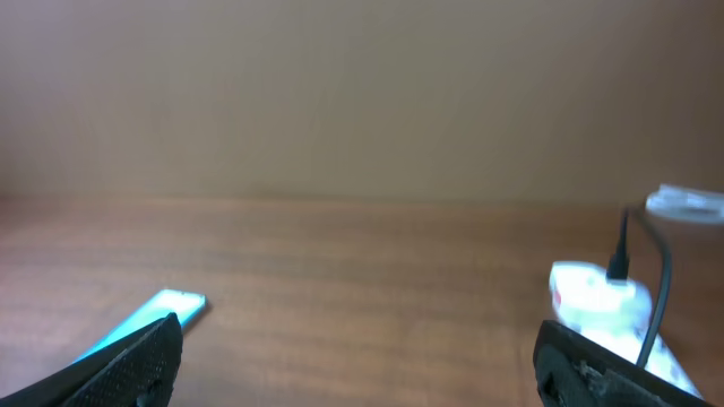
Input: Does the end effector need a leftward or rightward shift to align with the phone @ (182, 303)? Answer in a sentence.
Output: To bring the tool in line with the phone @ (182, 303), nudge it left.
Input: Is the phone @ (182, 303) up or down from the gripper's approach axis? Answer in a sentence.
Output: In the gripper's own frame, pointing straight at the phone @ (182, 303) requires the gripper to move down.
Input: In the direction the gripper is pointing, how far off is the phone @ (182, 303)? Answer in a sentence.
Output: The forward distance from the fingertips along the gripper's pointing direction to the phone @ (182, 303) is 24.9 cm.
